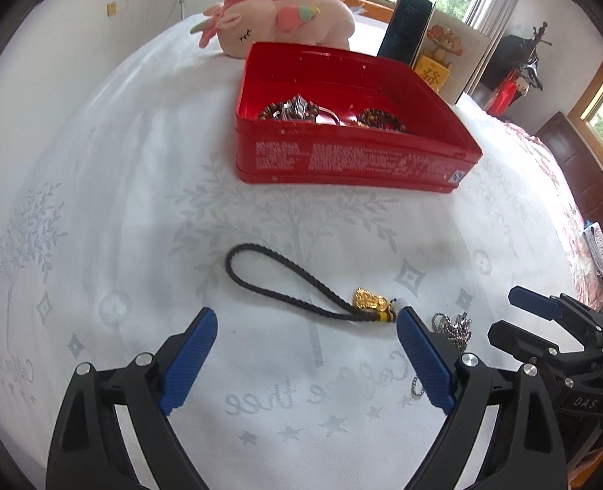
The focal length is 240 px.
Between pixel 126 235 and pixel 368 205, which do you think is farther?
pixel 368 205

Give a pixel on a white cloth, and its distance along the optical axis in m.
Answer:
(108, 232), 0.170 m

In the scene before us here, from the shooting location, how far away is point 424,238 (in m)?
0.21

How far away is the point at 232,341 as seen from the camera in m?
0.15

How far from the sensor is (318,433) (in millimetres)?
125

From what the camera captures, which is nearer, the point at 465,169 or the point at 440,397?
the point at 440,397

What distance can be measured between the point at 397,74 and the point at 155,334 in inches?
18.16

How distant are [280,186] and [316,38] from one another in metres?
0.38

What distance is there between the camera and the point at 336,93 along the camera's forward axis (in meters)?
0.31

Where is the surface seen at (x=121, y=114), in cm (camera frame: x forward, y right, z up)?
(24.7, -26.9, 19.3)

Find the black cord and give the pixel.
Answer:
[282, 287]

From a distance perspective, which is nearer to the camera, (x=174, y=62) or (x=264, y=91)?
(x=264, y=91)

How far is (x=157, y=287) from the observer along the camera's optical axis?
15.7 cm

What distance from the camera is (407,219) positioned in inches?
8.58

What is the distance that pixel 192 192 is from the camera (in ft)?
0.65

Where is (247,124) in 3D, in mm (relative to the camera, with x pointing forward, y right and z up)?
(155, -38, 85)

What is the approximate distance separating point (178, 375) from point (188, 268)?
109mm

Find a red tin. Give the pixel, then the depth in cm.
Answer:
(345, 161), 19.7 cm

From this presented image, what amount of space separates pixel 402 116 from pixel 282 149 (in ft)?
0.83

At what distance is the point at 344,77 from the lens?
318mm
